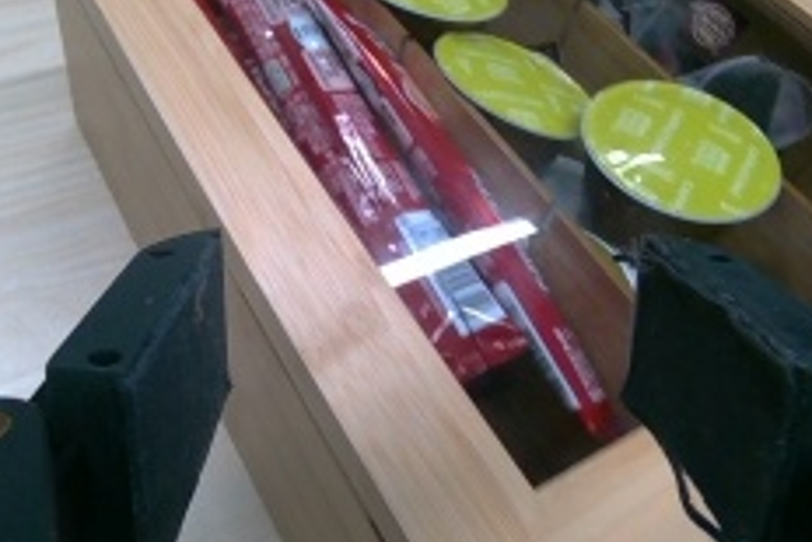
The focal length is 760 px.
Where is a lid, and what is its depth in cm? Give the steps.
Position in the image: (684, 155)
Edge pixels: (590, 105), (774, 198)
Apparent span = sqrt((774 - 590)**2 + (198 - 105)**2) = 206 px
Actual span ~ 5.3 cm
Distance from the camera = focal length * actual span / apparent span = 760 * 5.3 / 206 = 19.6 cm
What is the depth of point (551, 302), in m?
0.182
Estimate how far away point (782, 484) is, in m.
0.072
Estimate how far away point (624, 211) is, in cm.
19.6
